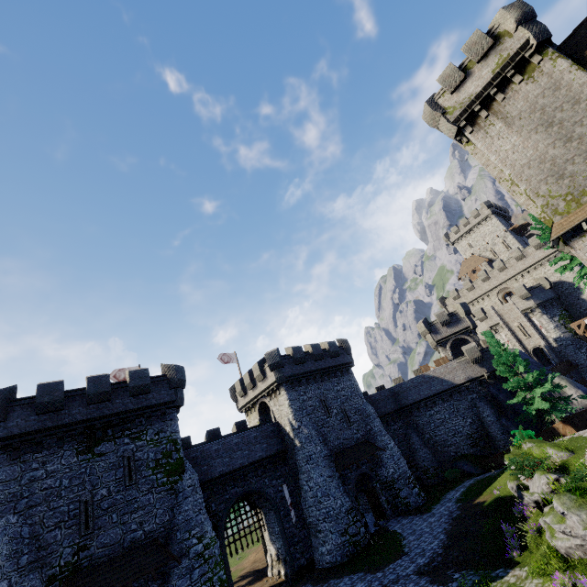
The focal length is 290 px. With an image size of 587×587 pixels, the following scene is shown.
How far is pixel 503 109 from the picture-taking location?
66.1 feet

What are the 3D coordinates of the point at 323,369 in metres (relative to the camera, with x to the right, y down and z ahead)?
(3.22, 8.17, 31.67)

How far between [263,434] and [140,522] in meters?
11.7

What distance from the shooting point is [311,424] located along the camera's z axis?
90.5ft

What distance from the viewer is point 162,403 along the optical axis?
71.9 ft

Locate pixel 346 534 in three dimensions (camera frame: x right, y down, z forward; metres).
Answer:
(4.07, 18.56, 22.62)

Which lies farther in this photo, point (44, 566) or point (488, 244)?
point (488, 244)

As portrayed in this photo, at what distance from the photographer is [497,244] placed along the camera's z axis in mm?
61938

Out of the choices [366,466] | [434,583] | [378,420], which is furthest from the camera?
[378,420]

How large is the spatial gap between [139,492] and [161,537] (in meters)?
2.96

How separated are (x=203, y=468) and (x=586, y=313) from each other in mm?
54461

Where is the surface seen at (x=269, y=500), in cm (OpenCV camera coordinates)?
(-208, 1771, 2512)

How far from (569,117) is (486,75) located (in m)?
6.28

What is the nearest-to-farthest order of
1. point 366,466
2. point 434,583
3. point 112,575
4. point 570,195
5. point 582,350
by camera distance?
1. point 434,583
2. point 112,575
3. point 570,195
4. point 366,466
5. point 582,350

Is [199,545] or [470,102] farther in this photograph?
[470,102]

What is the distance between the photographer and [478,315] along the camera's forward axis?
49406 mm

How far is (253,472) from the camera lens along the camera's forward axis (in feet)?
84.9

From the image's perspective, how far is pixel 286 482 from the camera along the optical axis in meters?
26.8

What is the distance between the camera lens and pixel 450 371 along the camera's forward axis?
113 ft

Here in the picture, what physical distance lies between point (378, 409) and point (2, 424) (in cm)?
3294

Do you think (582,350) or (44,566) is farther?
(582,350)

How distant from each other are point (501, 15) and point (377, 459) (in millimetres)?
36484

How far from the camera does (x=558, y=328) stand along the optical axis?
4231 cm
